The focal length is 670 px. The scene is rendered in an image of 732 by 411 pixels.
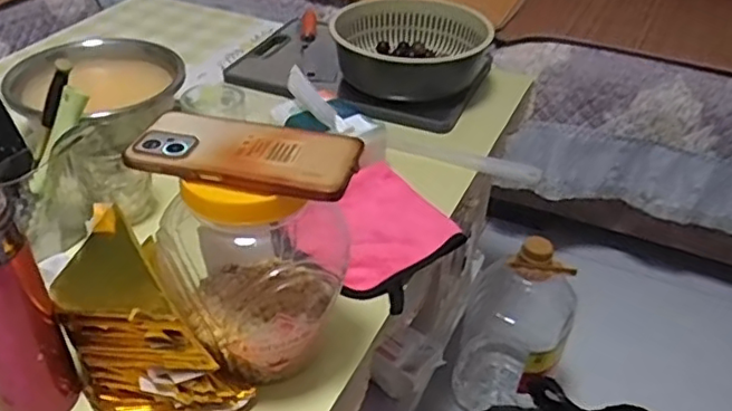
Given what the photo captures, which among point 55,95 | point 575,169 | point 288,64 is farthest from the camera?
point 575,169

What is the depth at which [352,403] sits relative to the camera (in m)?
0.60

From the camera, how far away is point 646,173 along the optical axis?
4.361 feet

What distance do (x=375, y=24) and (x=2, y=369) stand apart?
73.3 centimetres

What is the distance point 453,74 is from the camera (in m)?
0.91

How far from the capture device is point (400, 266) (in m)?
0.66

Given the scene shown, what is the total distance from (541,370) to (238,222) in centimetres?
69.6

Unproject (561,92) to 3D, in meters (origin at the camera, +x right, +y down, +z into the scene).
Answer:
(0.364, -0.211, 1.285)

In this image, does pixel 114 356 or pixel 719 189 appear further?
pixel 719 189

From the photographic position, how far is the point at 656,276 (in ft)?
4.80

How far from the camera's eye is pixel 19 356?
0.47 meters

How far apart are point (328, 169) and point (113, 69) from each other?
523 mm

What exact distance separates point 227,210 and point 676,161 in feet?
3.55

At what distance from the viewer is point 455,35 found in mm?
1036

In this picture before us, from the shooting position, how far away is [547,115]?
130.7 cm

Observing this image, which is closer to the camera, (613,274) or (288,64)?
(288,64)

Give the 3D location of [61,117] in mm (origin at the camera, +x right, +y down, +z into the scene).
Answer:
(-293, -85, 630)

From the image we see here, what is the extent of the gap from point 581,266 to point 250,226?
1154 mm

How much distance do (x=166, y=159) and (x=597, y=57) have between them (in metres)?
1.02

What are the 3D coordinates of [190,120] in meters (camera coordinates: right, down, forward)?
(-0.135, -0.065, 0.506)

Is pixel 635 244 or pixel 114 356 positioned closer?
pixel 114 356

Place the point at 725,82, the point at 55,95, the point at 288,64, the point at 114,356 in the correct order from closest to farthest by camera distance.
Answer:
the point at 114,356 → the point at 55,95 → the point at 288,64 → the point at 725,82

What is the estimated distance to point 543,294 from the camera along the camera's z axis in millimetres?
1103
